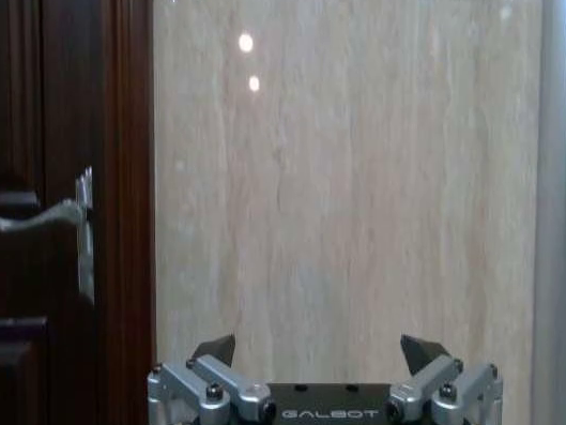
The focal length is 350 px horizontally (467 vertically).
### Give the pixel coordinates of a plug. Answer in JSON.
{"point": null}

### Any idea how far pixel 475,301 is from pixel 158,186? (Unit: cm) Answer in JSON.
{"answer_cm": 42.2}

### Quick sanity check: the beige tiled wall at pixel 346,171 more than 20 cm out from the camera? Answer in JSON.
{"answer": true}

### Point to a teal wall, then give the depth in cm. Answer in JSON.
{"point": null, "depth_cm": null}

### what is distance between pixel 171,128 and pixel 270,175
(Unit: cm) Answer in JSON.
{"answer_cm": 12.4}

